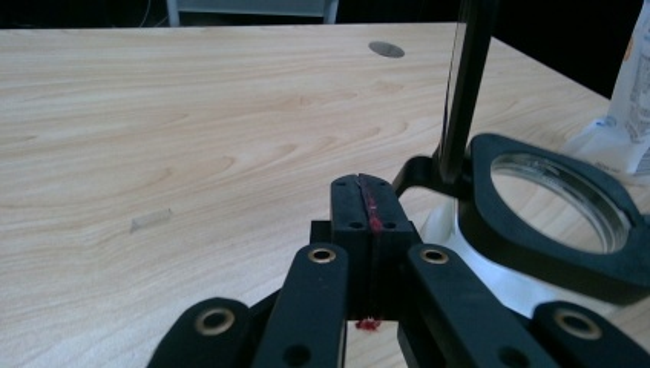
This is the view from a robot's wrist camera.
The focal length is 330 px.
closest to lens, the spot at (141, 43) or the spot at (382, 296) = the spot at (382, 296)
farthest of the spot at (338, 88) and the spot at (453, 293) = the spot at (338, 88)
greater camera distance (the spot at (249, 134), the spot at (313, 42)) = the spot at (313, 42)
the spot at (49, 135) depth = 225 millimeters
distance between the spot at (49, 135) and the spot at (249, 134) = 134 millimeters
